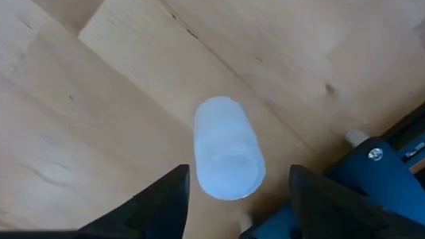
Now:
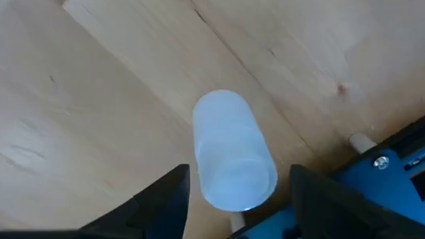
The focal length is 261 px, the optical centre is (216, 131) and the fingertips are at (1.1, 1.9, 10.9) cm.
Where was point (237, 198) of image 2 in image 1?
[231, 187]
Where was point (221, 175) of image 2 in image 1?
[216, 169]
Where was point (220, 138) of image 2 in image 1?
[214, 135]
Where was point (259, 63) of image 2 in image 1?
[249, 71]
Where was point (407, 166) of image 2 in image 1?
[404, 157]
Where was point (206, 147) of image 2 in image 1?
[203, 144]
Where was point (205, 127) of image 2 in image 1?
[202, 127]
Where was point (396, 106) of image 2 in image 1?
[386, 100]
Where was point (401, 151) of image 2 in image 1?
[396, 142]
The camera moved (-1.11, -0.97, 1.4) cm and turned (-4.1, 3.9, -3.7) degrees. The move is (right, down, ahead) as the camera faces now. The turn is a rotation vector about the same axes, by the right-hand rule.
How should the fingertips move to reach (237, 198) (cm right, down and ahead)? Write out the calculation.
In image 1: (231, 187)
Lens distortion: small
Corrected for the turn = (231, 187) rotated by (4.1, -3.9, 3.7) degrees = (210, 168)
Disparity in y = 168 - 198 = -30 px
Pixels from centre = 168 - 131 = 37 px
Depth = (focal length × move down - pixels from centre × move ahead) / disparity = (261 × (-0.97) - 37 × 1.4) / (-30) = (-253.17 - 51.8) / (-30) = -304.97 / (-30) = 10.2 cm
Right of the camera = (x - centre x) × depth / focal length = (237 - 216) × 10.2 / 261 = 0.8 cm
Down from the camera = (y - centre y) × depth / focal length = (198 - 131) × 10.2 / 261 = 2.6 cm
Offset = (right, down, depth) - fingertips = (0.8, 2.6, 10.2) - (1.1, 1.9, 10.9) = (-0.3, 0.7, -0.7) cm
Between the fingers? yes
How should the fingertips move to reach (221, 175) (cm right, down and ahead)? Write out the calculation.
In image 1: (216, 169)
Lens distortion: small
Corrected for the turn = (216, 169) rotated by (4.1, -3.9, 3.7) degrees = (196, 150)
Disparity in x = 196 - 221 = -25 px
Pixels from centre = 196 - 216 = -20 px
Depth = (focal length × move right - pixels from centre × move ahead) / disparity = (261 × (-1.11) - (-20) × 1.4) / (-25) = (-289.71 - (-28)) / (-25) = -261.71 / (-25) = 10.5 cm
Right of the camera = (x - centre x) × depth / focal length = (221 - 216) × 10.5 / 261 = 0.2 cm
Down from the camera = (y - centre y) × depth / focal length = (175 - 131) × 10.5 / 261 = 1.8 cm
Offset = (right, down, depth) - fingertips = (0.2, 1.8, 10.5) - (1.1, 1.9, 10.9) = (-0.9, -0.1, -0.4) cm
Between the fingers? yes
